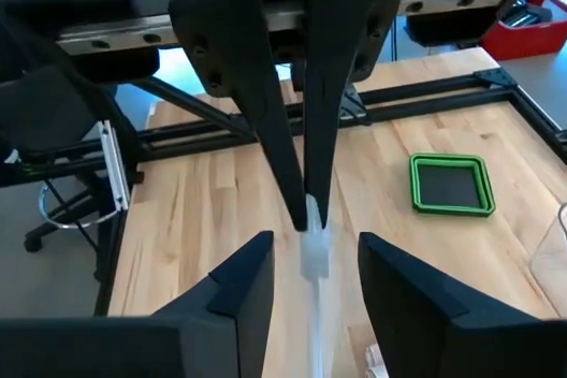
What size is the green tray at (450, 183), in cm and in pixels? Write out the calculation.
Actual size ≈ 11.5 cm
Opposite edges: (411, 185), (490, 185)
Size in the image = 490 - 411 = 79 px
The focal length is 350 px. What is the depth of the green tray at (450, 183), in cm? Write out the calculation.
Distance = focal length · actual size / size in the image = 350 · 11.5 / 79 = 50.9 cm
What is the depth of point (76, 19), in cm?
12.8
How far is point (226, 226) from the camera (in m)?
0.546
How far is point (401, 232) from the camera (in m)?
0.506
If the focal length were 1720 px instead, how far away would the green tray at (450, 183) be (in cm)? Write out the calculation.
Distance = focal length · actual size / size in the image = 1720 · 11.5 / 79 = 250.4 cm
